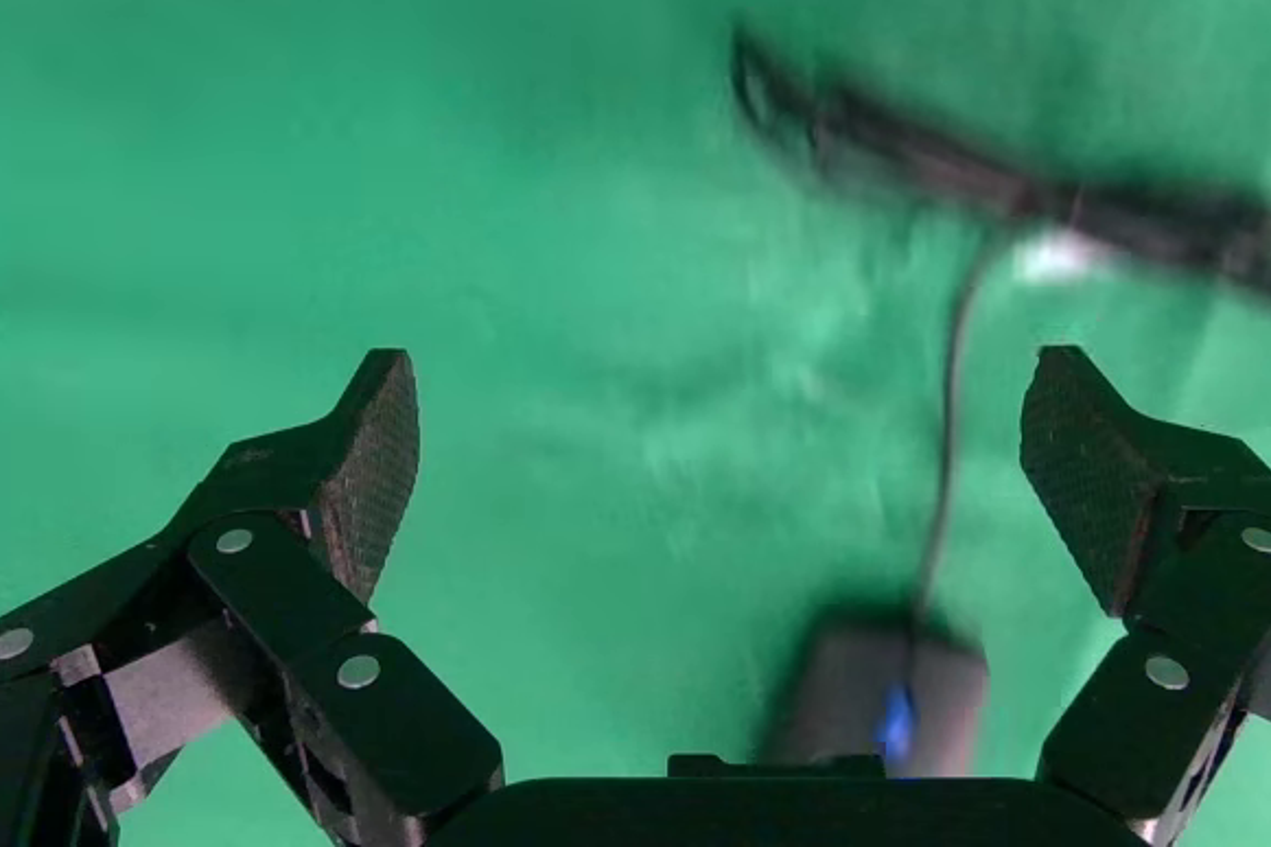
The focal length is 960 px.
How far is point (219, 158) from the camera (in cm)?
19.9
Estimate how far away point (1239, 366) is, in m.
0.24
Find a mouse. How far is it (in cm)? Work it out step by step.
Position in the image: (887, 688)
Endpoints: (790, 682), (984, 700)
Size in the image = sqrt((984 - 790)^2 + (700 - 682)^2) = 195 px
Real size: about 5.8 cm
Depth = focal length * real size / size in the image = 960 * 5.8 / 195 = 28.6 cm
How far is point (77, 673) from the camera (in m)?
0.09
